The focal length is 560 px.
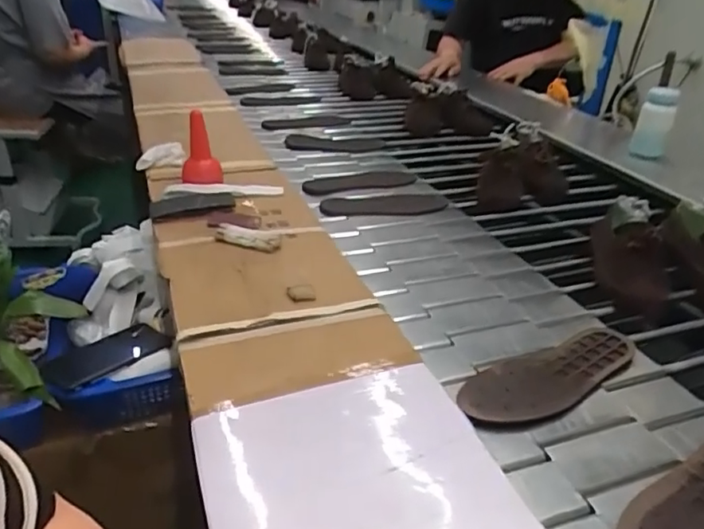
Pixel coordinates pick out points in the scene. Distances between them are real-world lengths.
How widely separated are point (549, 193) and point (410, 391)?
72.8cm

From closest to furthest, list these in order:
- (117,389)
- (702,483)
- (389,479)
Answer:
(389,479), (702,483), (117,389)

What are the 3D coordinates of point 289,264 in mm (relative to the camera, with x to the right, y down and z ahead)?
(-86, 1, 773)

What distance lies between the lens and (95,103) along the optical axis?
1.986m

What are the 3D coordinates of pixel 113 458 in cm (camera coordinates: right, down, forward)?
(-35.5, 28.9, 84.1)

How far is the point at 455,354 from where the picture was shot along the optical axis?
27.77 inches

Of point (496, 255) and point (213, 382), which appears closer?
point (213, 382)

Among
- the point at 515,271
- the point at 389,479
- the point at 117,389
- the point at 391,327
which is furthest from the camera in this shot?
the point at 515,271

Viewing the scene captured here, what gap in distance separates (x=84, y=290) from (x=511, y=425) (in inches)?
26.89

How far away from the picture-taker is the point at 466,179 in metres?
1.201

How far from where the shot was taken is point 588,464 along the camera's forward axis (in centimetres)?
55.8

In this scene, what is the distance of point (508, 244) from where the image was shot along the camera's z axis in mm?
960

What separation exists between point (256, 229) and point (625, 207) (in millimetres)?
595

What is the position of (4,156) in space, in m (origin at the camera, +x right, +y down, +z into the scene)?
(-1.168, -0.363, 1.897)

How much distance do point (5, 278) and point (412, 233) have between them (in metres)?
0.629

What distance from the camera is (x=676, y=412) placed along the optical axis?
629 mm

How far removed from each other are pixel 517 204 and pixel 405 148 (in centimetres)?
34.5

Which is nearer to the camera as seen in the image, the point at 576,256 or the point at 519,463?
the point at 519,463

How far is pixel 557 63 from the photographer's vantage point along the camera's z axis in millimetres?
1957

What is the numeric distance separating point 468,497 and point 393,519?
6.8 centimetres

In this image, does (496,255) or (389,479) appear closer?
(389,479)

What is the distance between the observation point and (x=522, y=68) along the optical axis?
203.5 centimetres

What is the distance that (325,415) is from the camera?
537 mm
